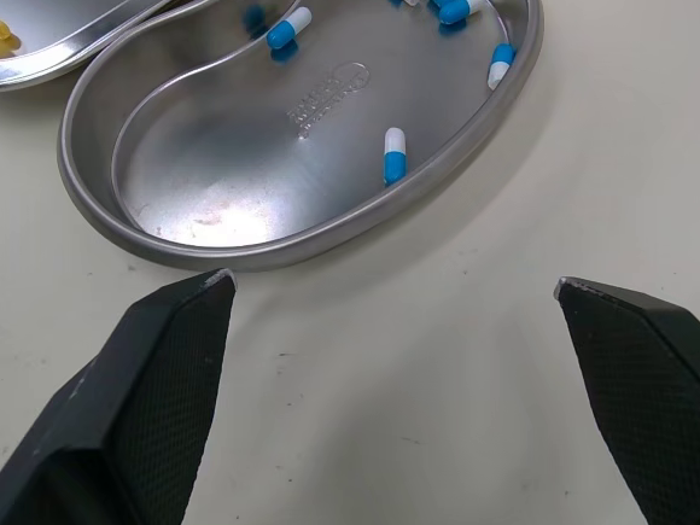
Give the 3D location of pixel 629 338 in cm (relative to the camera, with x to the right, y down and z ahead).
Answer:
(4.6, 1.2, 7.5)

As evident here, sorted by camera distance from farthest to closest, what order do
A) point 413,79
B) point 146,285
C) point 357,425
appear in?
point 413,79
point 146,285
point 357,425

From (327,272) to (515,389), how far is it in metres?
0.065

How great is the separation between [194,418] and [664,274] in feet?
0.463

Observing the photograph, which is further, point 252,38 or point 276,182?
point 252,38

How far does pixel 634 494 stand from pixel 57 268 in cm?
16.9

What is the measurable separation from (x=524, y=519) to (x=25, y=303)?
6.28 inches

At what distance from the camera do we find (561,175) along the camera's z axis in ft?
0.521

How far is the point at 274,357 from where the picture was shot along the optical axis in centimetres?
13.9

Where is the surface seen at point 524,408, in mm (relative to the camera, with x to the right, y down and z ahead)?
(47, 39, 124)

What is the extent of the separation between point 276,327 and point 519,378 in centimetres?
7.1

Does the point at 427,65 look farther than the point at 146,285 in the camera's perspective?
Yes

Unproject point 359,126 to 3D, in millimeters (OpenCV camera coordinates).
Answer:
(3, -50, 171)

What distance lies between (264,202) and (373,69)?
0.227 ft

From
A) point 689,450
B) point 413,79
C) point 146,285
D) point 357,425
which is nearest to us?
point 689,450

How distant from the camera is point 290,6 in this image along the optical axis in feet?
0.636

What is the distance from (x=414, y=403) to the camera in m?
0.130

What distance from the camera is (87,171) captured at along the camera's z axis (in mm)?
151

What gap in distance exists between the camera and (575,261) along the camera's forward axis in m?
0.146

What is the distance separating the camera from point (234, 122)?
0.176m

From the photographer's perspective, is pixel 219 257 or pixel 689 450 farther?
pixel 219 257

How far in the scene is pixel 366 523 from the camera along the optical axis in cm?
11.9

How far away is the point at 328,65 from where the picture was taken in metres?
0.184
